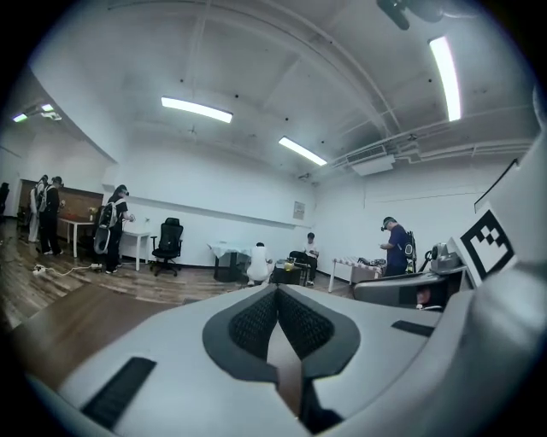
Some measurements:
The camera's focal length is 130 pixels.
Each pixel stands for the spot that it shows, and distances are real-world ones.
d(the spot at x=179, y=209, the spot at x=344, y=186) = 4.96 m
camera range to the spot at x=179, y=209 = 2.90 m
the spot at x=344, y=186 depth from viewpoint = 3.93 m
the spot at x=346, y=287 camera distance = 2.93 m
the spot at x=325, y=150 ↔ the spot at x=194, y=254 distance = 4.64 m
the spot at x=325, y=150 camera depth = 3.39 m
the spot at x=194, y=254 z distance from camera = 3.02 m
